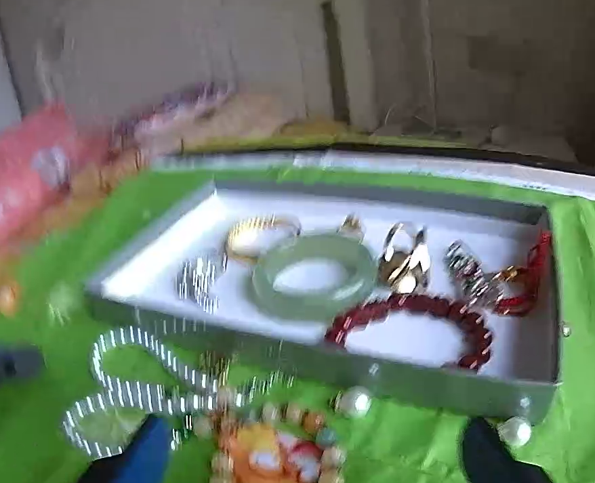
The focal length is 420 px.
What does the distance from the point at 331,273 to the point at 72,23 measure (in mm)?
1757

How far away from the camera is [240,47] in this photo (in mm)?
1180

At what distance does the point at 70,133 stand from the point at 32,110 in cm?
106.2

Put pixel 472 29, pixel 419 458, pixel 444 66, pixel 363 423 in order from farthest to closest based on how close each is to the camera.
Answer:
pixel 444 66 → pixel 472 29 → pixel 363 423 → pixel 419 458

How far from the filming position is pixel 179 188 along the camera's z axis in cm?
48.3

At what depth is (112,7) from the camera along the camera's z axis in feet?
4.198

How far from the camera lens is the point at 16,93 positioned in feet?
6.173

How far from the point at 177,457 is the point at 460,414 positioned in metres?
0.135

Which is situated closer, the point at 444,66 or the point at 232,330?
the point at 232,330

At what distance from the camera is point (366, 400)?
17.5 centimetres

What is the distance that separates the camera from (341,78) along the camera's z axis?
110.6cm

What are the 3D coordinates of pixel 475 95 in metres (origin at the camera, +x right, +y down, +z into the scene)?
(0.450, -0.394, 0.972)

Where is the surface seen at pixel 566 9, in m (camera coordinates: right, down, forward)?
(0.625, -0.596, 0.737)

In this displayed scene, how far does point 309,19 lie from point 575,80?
710mm

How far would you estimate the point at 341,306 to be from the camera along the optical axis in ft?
0.757

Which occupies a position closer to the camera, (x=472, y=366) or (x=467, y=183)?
(x=472, y=366)

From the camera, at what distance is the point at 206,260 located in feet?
0.975
